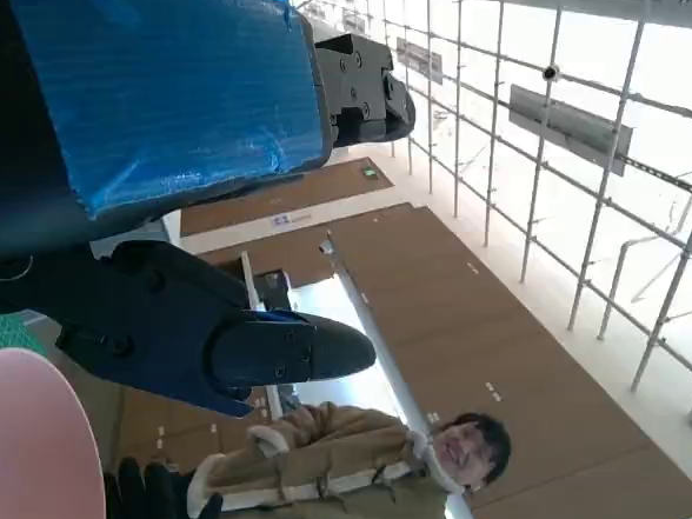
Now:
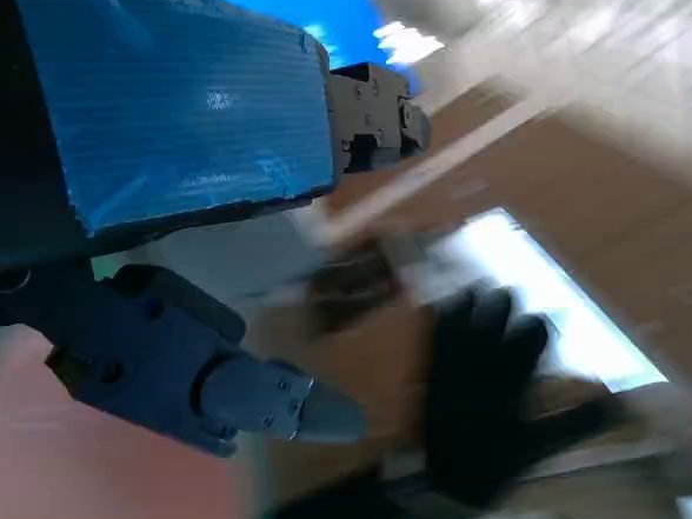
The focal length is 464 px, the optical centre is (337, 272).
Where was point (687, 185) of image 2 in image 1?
[494, 302]
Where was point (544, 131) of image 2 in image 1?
[399, 220]
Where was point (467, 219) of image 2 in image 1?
[315, 276]
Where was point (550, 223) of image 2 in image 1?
[384, 301]
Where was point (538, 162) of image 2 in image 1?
[388, 246]
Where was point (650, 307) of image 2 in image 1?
[445, 398]
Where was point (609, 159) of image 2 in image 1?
[443, 261]
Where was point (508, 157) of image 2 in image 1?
[365, 232]
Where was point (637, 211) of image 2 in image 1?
[454, 312]
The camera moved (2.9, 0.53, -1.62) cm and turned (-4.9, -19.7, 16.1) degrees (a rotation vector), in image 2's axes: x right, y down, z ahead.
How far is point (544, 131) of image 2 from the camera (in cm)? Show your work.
Same point in image 1: (399, 220)
Lens distortion: small
Corrected for the turn = (399, 220) rotated by (4.9, 19.7, -16.1) degrees = (551, 130)
Disparity in x = 551 - 544 = 7 px, too small to triangulate
Depth by eye ~ 332.3 cm
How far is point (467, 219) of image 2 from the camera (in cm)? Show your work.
Same point in image 1: (315, 276)
Lens distortion: small
Corrected for the turn = (315, 276) rotated by (4.9, 19.7, -16.1) degrees = (473, 219)
Disparity in x = 473 - 467 = 6 px, too small to triangulate
Depth by eye ~ 310.4 cm
